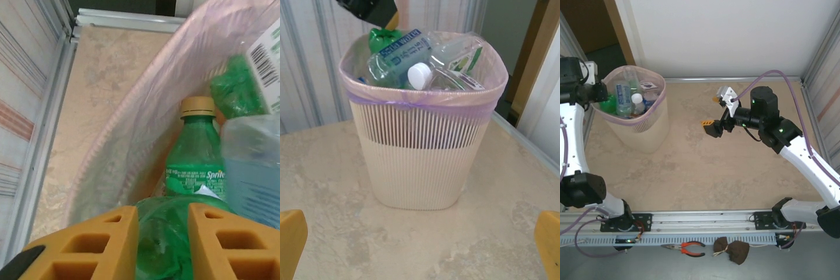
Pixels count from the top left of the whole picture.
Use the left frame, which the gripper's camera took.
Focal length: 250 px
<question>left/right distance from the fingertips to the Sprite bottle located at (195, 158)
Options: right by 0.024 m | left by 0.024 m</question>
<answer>right by 0.024 m</answer>
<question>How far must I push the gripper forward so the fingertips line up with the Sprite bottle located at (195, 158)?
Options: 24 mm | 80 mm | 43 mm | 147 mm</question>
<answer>80 mm</answer>
